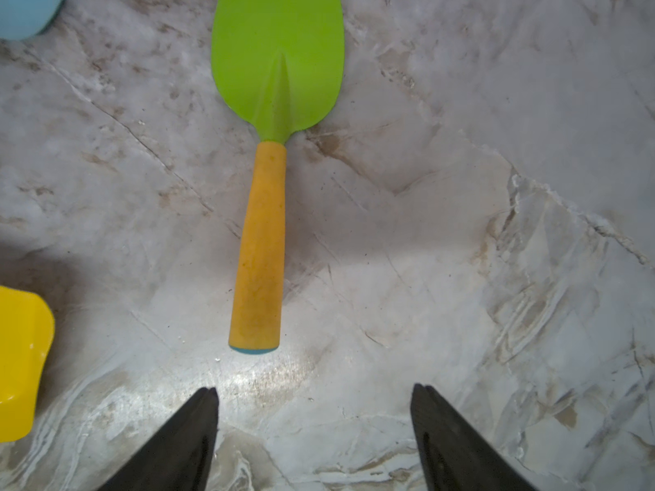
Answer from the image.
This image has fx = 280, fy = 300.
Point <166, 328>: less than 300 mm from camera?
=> yep
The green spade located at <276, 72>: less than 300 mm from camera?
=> yep
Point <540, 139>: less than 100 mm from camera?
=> nope
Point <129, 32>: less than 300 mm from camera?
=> yep
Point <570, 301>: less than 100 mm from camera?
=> nope
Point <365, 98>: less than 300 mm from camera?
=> yep
